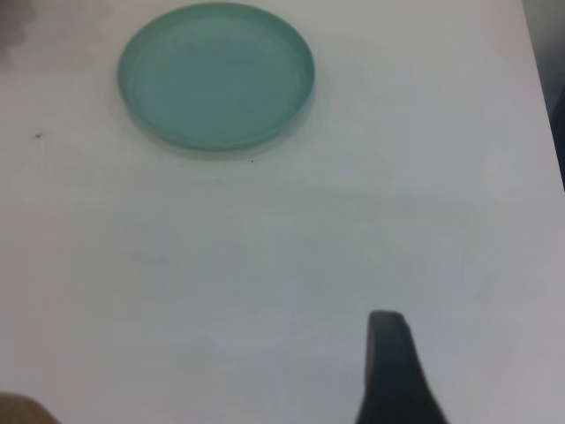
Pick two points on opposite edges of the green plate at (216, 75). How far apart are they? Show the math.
Real size ≈ 20.5 cm
Opposite edges: (118, 76), (313, 76)
Size in the image = 313 − 118 = 195 px
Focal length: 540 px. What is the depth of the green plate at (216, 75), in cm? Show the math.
Depth = focal length × real size ÷ size in the image = 540 × 20.5 ÷ 195 = 56.8 cm
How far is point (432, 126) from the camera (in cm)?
55.6
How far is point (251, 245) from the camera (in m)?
0.48
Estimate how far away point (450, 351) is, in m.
0.44
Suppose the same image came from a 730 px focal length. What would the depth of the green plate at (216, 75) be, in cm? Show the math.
Depth = focal length × real size ÷ size in the image = 730 × 20.5 ÷ 195 = 76.7 cm
